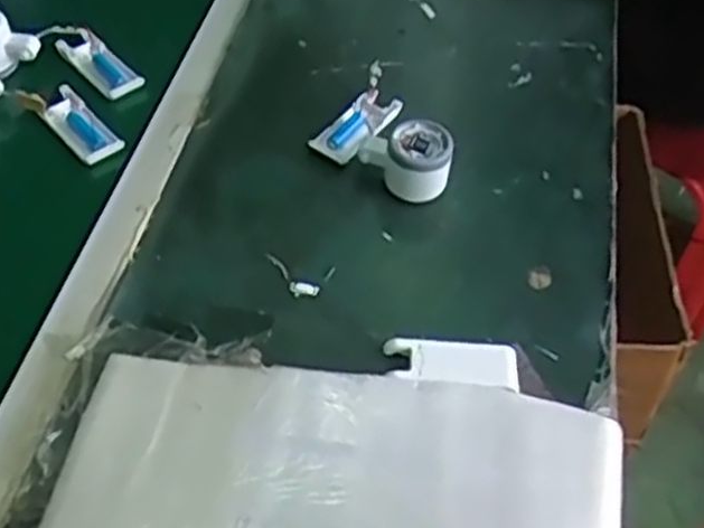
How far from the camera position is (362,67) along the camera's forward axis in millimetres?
880

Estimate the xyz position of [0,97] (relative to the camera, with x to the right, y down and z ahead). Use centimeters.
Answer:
(-32.7, -15.5, 80.1)

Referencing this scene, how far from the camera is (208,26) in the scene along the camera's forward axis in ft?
2.995

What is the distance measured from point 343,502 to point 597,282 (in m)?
0.291

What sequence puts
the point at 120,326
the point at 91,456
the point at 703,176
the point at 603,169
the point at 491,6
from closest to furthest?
the point at 91,456
the point at 120,326
the point at 603,169
the point at 491,6
the point at 703,176

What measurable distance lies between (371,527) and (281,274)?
23.0cm

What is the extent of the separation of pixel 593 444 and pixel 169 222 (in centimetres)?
39.1

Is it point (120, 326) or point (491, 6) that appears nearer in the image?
point (120, 326)

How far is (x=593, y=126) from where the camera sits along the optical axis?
32.65 inches

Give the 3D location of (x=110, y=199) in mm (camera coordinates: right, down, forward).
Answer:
(-211, -56, 751)

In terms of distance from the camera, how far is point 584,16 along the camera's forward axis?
89.5cm

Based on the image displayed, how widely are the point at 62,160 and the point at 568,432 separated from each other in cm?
49.9

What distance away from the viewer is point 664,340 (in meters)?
0.921

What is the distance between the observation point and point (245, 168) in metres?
0.792

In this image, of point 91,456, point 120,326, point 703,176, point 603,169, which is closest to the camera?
point 91,456

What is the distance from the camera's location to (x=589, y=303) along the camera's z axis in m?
0.712

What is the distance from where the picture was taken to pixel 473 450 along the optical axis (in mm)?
619

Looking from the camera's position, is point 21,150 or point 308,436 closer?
point 308,436

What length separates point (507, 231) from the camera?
76.7 centimetres

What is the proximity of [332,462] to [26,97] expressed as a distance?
0.455 metres

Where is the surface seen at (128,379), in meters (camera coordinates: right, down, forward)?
(-0.165, 0.086, 0.638)

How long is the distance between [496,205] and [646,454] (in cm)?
81.8

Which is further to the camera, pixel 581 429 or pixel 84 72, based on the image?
pixel 84 72
